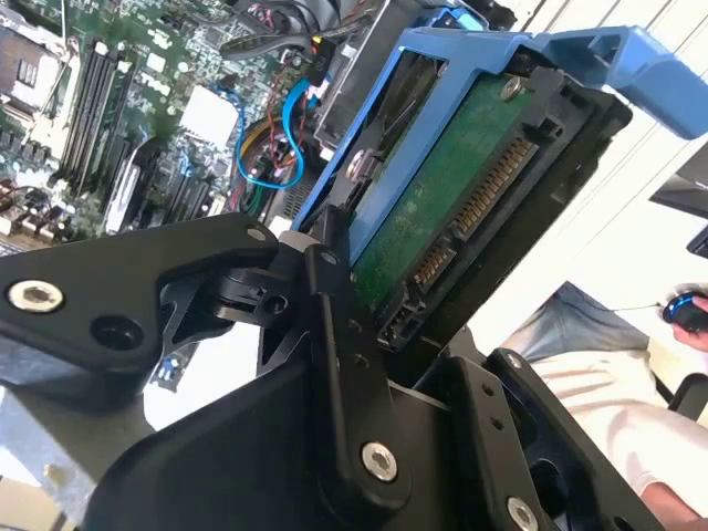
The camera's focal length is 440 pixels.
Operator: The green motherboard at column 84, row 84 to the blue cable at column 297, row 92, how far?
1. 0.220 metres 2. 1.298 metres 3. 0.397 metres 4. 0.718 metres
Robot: 1.
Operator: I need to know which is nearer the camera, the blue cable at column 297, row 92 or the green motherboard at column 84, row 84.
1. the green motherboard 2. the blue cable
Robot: 2.
